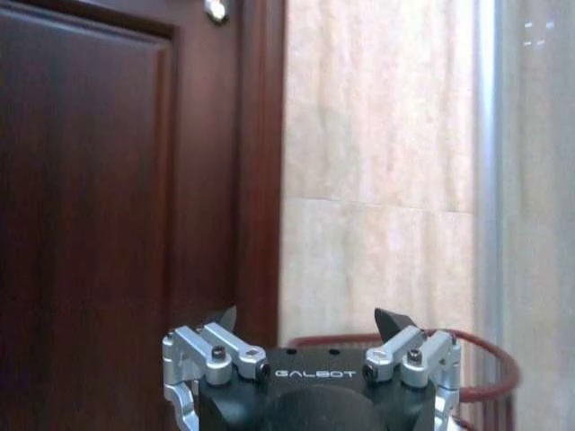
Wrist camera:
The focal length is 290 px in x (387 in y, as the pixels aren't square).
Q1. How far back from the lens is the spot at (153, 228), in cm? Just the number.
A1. 58

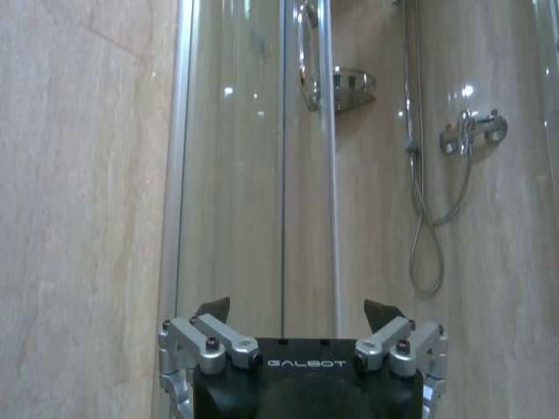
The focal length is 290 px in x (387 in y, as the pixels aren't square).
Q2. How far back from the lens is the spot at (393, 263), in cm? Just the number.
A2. 118

